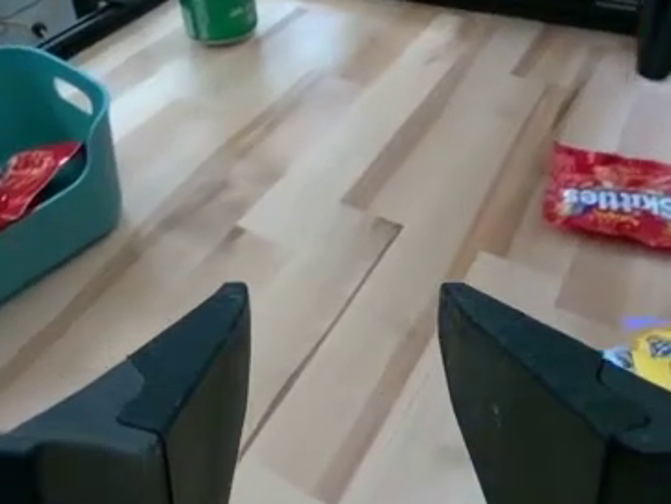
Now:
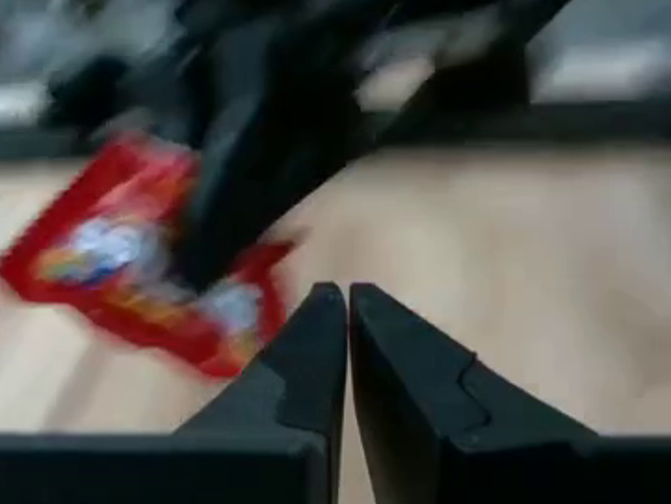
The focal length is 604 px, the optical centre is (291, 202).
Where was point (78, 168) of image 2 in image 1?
out of view
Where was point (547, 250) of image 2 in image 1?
out of view
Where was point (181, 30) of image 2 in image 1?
out of view
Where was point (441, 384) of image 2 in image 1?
on the gripper
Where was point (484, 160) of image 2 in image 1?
out of view
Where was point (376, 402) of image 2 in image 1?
on the gripper
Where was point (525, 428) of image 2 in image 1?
on the gripper
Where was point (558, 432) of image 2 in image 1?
on the gripper
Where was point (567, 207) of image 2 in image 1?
out of view
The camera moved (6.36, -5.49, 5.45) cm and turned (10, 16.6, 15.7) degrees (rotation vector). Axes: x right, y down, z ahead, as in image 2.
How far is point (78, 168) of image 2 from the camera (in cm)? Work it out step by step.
Match in image 1: out of view, so can't triangulate
Depth by eye ≈ 53.0 cm
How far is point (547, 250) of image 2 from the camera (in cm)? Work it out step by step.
Match in image 1: out of view, so can't triangulate
Depth by eye ≈ 36.0 cm
